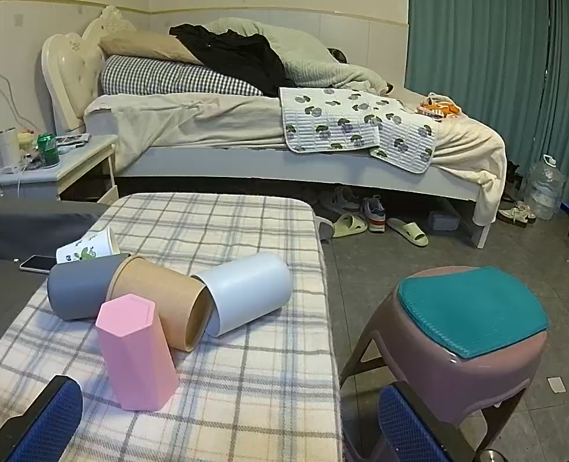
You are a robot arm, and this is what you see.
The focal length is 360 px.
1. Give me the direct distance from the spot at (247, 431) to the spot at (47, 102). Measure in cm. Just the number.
167.0
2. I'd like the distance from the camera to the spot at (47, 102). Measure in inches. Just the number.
51.6
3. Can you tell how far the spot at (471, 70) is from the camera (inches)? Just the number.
104.6
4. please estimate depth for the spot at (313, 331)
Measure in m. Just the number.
0.391
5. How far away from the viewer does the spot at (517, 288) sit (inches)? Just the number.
22.9
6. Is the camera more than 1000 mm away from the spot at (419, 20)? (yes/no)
Yes
